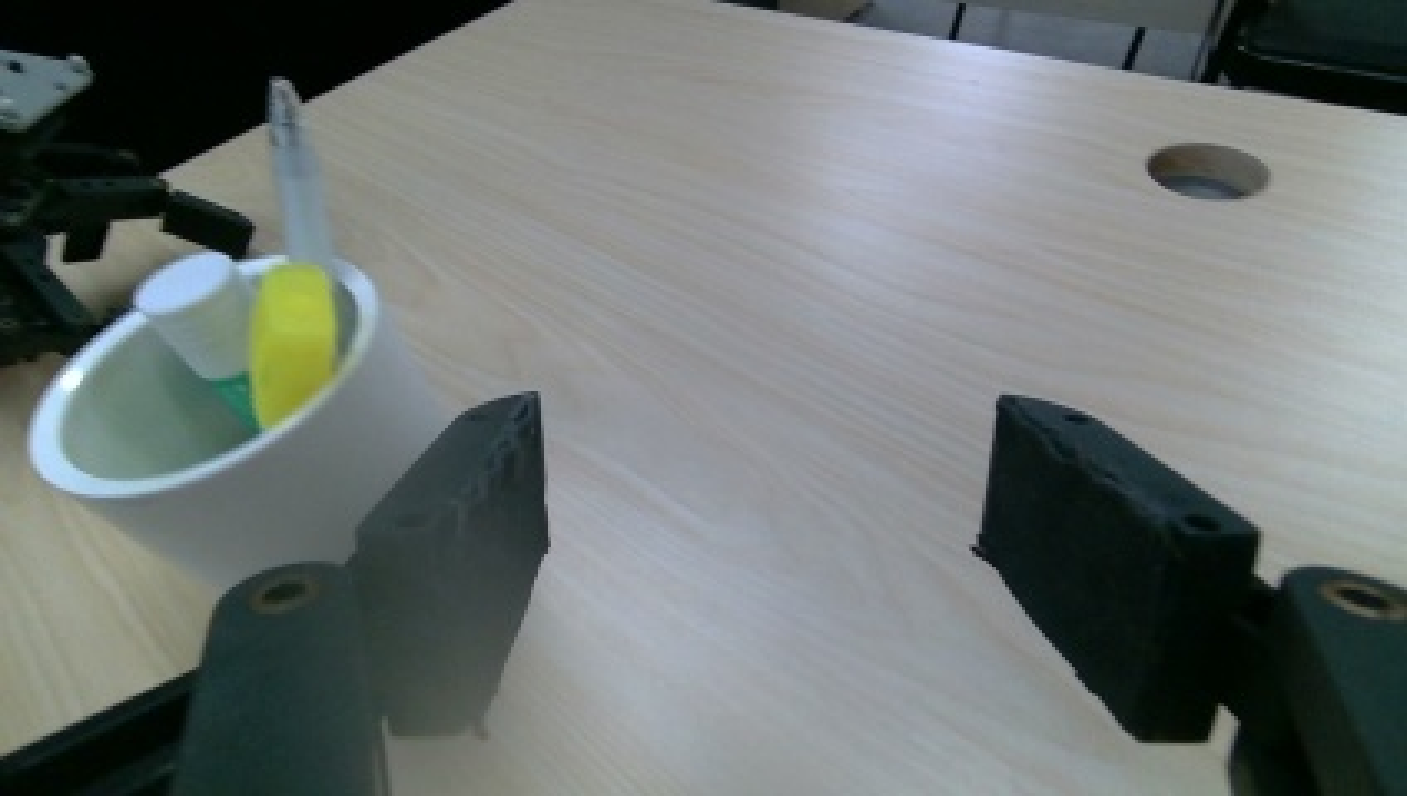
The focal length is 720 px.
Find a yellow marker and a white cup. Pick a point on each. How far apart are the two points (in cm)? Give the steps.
Yellow marker: at (296, 310), depth ≈ 16.2 cm
White cup: at (240, 505), depth ≈ 16.4 cm
Offset across the image ≈ 4.7 cm
Depth offset = 16.4 − 16.2 = 0.2 cm
Distance = √(offset across the image² + depth offset²) = √(4.7² + 0.2²) = 4.7 cm
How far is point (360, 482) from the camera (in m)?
0.18
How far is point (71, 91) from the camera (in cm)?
30.2
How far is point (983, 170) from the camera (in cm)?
35.9
